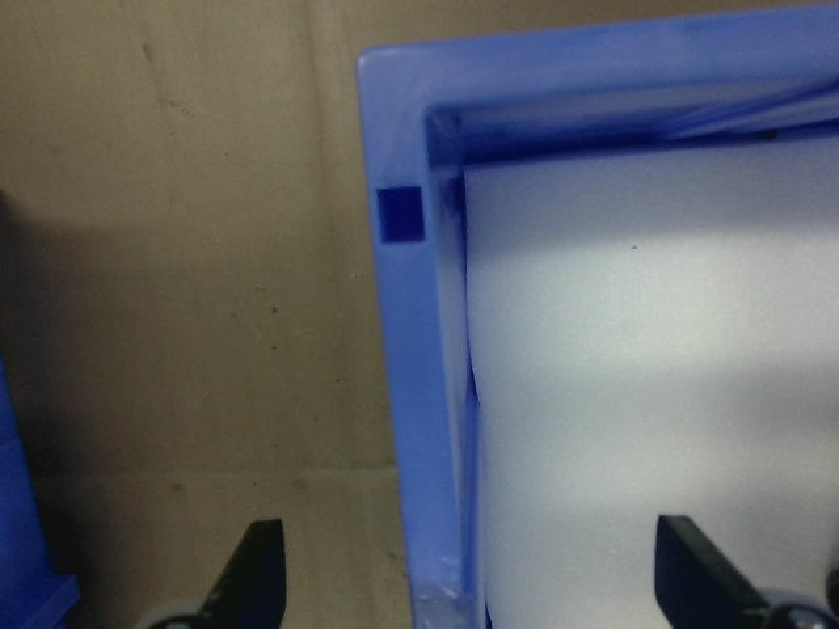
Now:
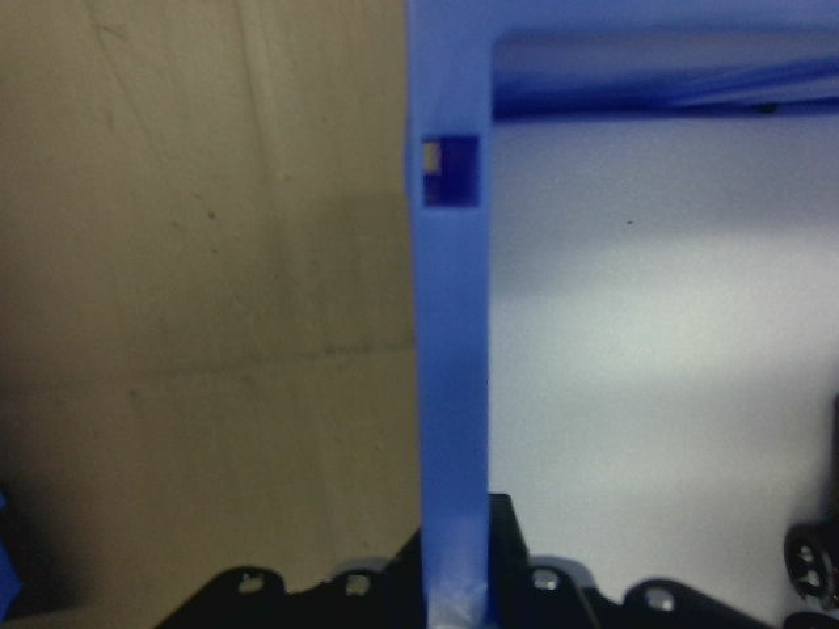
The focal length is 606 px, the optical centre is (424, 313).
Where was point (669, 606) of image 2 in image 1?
on the gripper
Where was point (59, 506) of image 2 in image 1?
[94, 591]
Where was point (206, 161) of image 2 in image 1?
[271, 252]
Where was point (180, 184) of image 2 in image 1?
[241, 274]
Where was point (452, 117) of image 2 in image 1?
moved
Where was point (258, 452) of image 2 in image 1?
[306, 560]
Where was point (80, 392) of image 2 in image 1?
[122, 479]
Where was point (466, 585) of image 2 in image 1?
moved
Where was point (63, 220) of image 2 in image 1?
[115, 302]
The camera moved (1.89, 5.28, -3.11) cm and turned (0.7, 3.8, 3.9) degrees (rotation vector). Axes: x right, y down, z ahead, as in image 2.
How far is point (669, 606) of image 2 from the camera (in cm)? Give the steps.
Same point in image 1: it moves with the camera, so can't triangulate
Depth by eye: about 10.4 cm
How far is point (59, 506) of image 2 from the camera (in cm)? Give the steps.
Same point in image 1: (94, 591)
Lens distortion: small
Corrected for the turn = (94, 591) rotated by (-0.7, -3.8, -3.9) degrees = (59, 635)
Parallax in y = 635 - 506 = 129 px
Pixels from centre = 635 - 313 = 322 px
Depth = (focal length * move down - pixels from centre * move ahead) / parallax = (606 * 5.28 - 322 * (-3.11)) / 129 = (3199.68 - (-1001.42)) / 129 = 4201.1 / 129 = 32.6 cm
